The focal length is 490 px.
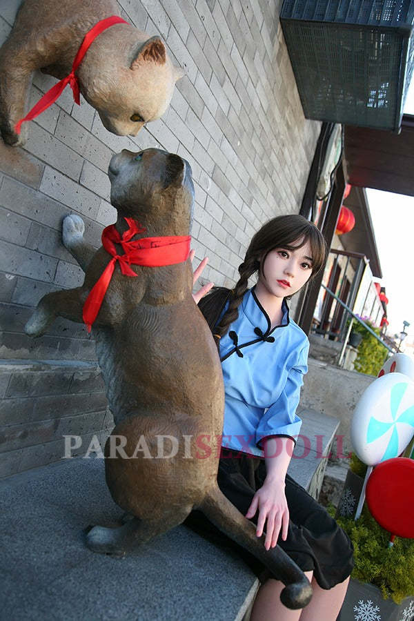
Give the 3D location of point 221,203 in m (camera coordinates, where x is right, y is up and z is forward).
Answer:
(0.10, 0.76, 3.50)

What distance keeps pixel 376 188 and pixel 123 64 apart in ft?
25.6

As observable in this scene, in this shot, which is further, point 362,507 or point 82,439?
point 362,507

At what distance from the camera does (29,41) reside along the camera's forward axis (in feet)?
4.70

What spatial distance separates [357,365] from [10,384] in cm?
903

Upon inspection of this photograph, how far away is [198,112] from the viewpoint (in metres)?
2.89

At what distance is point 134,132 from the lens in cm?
166

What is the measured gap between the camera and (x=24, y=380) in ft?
6.09

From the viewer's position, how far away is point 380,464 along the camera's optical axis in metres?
2.50

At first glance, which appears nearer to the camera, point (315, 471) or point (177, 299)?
point (177, 299)

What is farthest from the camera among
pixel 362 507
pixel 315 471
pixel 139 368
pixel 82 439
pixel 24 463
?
pixel 315 471

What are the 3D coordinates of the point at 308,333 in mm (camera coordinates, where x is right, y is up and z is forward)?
(1557, -356, 7621)

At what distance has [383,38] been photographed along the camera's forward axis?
3938 mm

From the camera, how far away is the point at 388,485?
240cm

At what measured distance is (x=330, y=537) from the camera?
173 cm

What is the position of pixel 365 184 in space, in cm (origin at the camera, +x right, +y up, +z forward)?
(273, 217, 852)

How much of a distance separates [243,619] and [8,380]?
3.68 ft

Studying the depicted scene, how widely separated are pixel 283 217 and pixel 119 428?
1.14 m

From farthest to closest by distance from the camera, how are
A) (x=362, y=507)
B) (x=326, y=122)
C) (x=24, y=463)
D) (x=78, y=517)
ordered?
(x=326, y=122), (x=362, y=507), (x=24, y=463), (x=78, y=517)

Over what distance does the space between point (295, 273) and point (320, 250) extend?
153 millimetres

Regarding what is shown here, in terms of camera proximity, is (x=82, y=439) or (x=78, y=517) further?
(x=82, y=439)

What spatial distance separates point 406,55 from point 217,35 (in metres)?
2.02

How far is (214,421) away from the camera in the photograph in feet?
4.76
